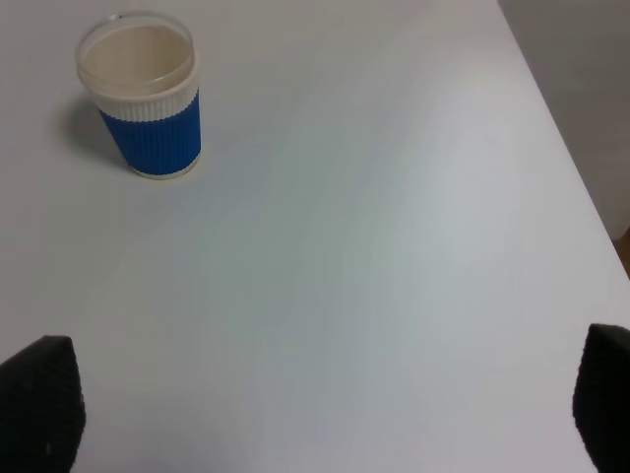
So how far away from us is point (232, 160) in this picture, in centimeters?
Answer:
That's 48.1 cm.
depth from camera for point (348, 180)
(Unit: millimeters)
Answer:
It's roughly 475 mm from the lens.
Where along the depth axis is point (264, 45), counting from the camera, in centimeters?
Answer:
56.6 cm from the camera.
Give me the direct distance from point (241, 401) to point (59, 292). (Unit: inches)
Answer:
5.8 in
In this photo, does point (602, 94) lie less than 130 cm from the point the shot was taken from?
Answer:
Yes
